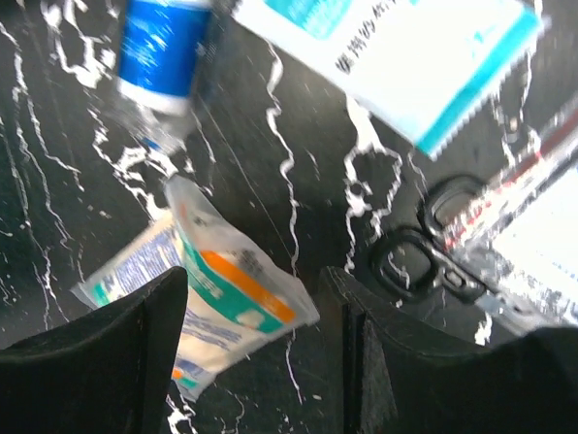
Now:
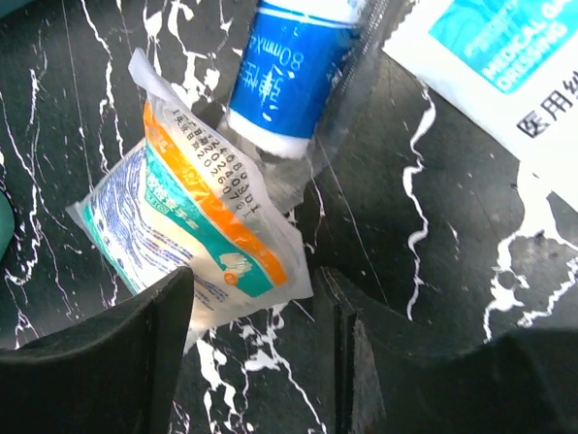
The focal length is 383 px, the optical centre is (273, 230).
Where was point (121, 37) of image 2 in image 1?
[26, 30]
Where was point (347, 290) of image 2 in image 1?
on the gripper
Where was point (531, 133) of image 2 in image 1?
[346, 70]
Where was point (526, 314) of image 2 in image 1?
[374, 214]
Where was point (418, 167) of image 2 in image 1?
[277, 109]
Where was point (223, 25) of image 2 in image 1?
[110, 11]
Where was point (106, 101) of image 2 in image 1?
[18, 88]
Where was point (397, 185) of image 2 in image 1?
[264, 126]
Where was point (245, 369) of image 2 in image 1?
hidden
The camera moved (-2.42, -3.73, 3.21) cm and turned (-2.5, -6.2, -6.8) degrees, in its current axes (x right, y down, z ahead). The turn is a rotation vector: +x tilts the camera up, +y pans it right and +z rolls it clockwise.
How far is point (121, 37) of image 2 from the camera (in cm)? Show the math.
Match in image 1: (26, 30)
Lens distortion: small
With the camera's turn undone = (26, 30) rotated by (2.5, 6.2, 6.8) degrees = (101, -4)
Disparity in y = -4 - 37 = -41 px
Pixels from centre = -4 - 230 = -234 px
Depth = (focal length × move down - pixels from centre × move ahead) / disparity = (383 × (-3.73) - (-234) × 3.21) / (-41) = (-1428.59 - (-751.14)) / (-41) = -677.45 / (-41) = 16.5 cm
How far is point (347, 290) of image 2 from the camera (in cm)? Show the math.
Match in image 1: it moves with the camera, so can't triangulate
Depth by eye ≈ 11.3 cm
